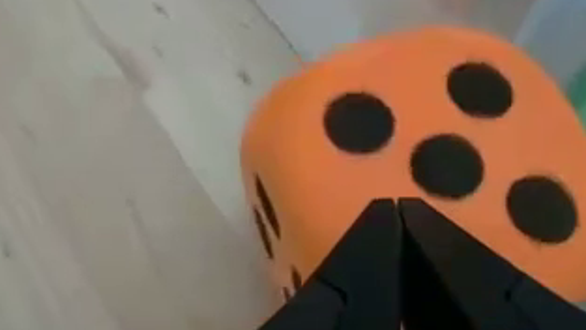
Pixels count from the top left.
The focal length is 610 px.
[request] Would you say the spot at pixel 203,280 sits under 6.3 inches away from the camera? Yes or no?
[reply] no
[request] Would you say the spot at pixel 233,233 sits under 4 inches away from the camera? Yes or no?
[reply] no
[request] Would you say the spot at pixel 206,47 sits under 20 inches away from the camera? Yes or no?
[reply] yes
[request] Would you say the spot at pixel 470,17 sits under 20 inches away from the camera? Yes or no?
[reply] yes
